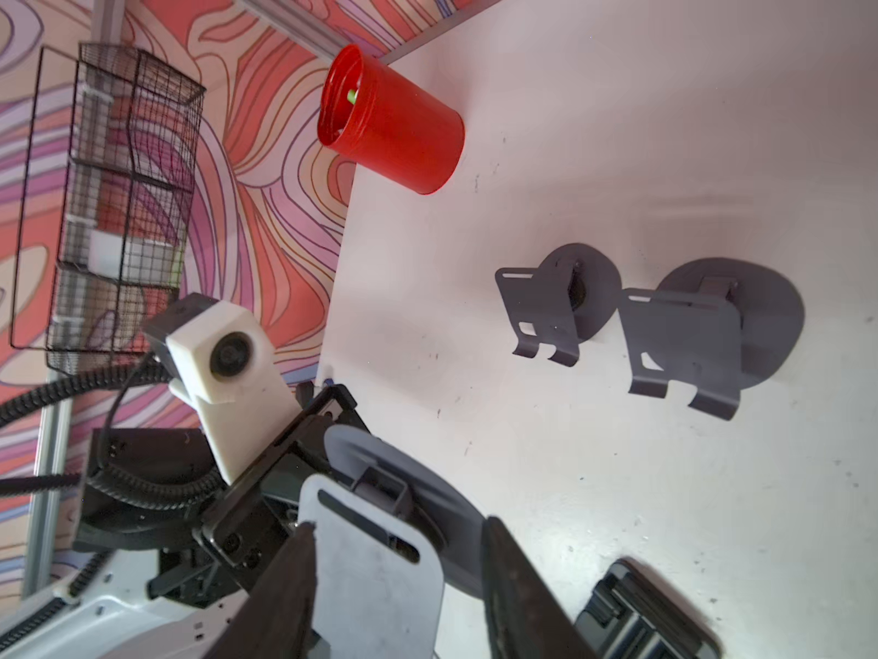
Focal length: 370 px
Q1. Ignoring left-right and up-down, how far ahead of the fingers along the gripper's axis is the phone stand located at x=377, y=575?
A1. 1.1 centimeters

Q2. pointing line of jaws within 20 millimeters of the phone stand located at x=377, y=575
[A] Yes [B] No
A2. B

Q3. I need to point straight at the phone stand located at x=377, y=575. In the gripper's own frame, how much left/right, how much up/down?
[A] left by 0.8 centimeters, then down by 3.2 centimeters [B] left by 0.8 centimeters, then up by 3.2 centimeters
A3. A

